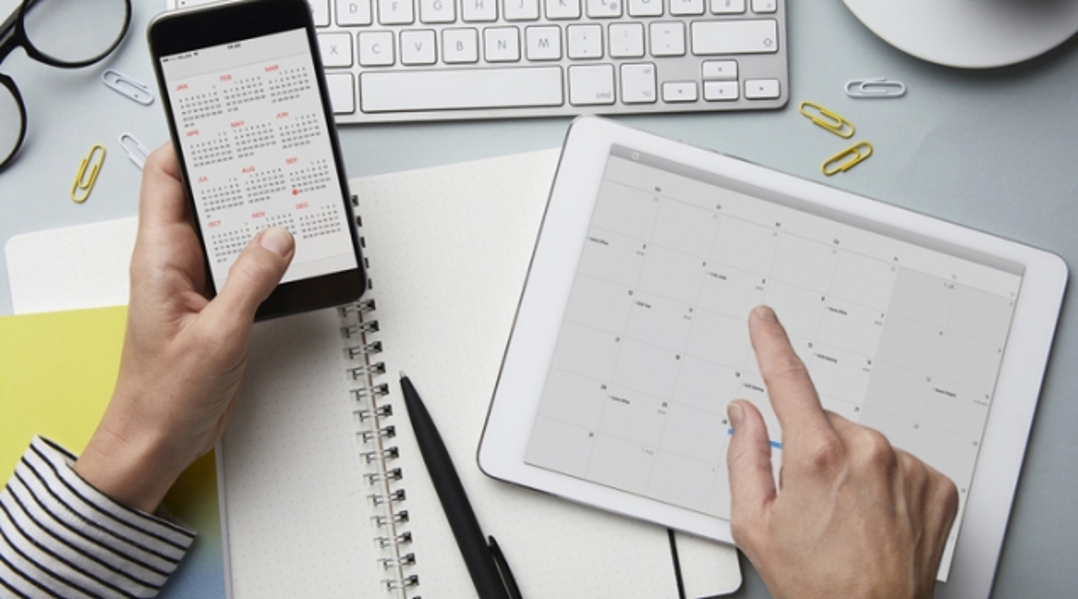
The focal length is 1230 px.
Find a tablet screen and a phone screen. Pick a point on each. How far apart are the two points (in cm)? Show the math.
Tablet screen: at (701, 357), depth: about 54.9 cm
Phone screen: at (258, 150), depth: about 52.2 cm
Offset across the image: about 21.2 cm
Depth offset = 54.9 - 52.2 = 2.7 cm
Straight-line distance = sqrt(offset across the image^2 + depth offset^2) = sqrt(21.2^2 + 2.7^2) = 21.4 cm
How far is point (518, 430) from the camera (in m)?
0.541
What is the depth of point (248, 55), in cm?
51.7
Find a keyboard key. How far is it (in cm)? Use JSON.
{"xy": [460, 89], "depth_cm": 55.7}
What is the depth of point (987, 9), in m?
0.555
